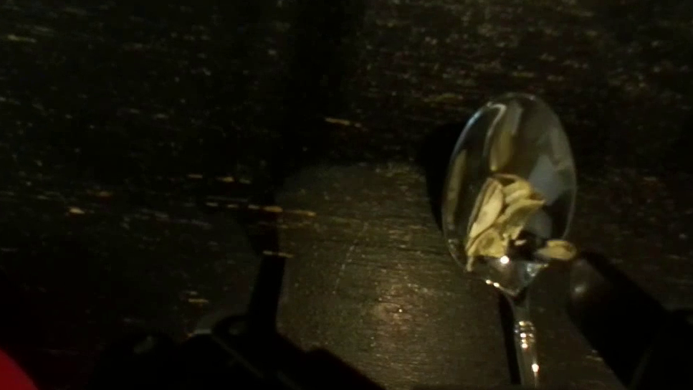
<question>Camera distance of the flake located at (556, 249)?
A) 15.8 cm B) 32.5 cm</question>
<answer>A</answer>
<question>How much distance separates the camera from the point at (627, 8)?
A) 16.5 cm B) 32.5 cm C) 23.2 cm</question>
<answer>A</answer>
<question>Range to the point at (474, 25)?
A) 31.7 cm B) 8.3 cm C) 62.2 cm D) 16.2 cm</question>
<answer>D</answer>
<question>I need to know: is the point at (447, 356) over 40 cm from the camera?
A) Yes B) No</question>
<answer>B</answer>
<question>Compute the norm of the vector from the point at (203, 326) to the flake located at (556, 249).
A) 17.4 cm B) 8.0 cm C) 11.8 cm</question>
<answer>C</answer>
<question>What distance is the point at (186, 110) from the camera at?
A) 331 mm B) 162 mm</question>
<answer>B</answer>
